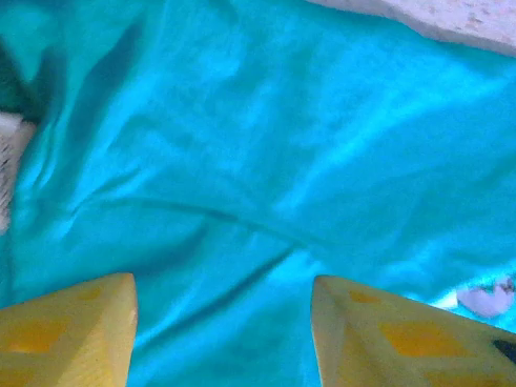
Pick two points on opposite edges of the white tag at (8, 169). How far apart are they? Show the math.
Real span ≈ 4.1 cm
Edges: (7, 230), (9, 113)
Span in pixels = √((9 - 7)² + (230 - 113)²) = 117 px
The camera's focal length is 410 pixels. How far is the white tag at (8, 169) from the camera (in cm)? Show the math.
Depth = focal length · real span / span in pixels = 410 · 4.1 / 117 = 14.4 cm
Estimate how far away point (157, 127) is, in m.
0.145
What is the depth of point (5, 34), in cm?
12.1
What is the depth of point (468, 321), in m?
0.068
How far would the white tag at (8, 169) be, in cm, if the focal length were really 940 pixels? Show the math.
Depth = focal length · real span / span in pixels = 940 · 4.1 / 117 = 32.9 cm
